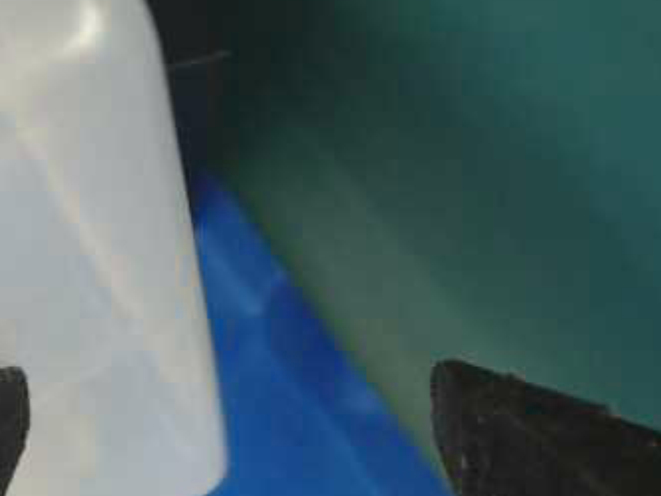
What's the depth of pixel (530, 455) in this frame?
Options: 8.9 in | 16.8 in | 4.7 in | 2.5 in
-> 4.7 in
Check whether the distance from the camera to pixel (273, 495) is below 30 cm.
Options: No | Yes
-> No
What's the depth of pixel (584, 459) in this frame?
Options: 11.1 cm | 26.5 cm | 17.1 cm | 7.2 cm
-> 11.1 cm
